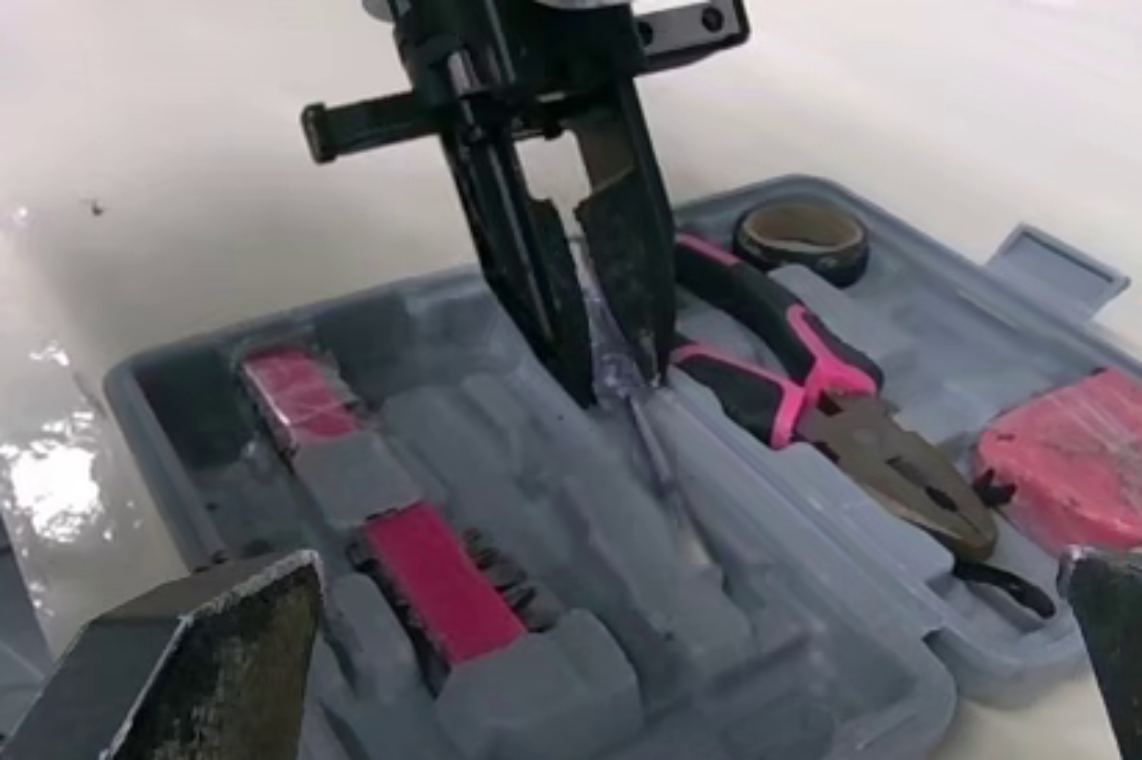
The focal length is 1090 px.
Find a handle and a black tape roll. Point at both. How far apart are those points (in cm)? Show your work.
Handle: at (814, 355), depth ≈ 29.5 cm
Black tape roll: at (819, 236), depth ≈ 34.7 cm
Gap in the image plane ≈ 4.7 cm
Depth gap = 34.7 - 29.5 = 5.2 cm
Distance = sqrt(gap in the image plane^2 + depth gap^2) = sqrt(4.7^2 + 5.2^2) = 7.0 cm
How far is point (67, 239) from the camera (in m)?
0.387
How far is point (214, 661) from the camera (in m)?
0.078
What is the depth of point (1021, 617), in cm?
24.3
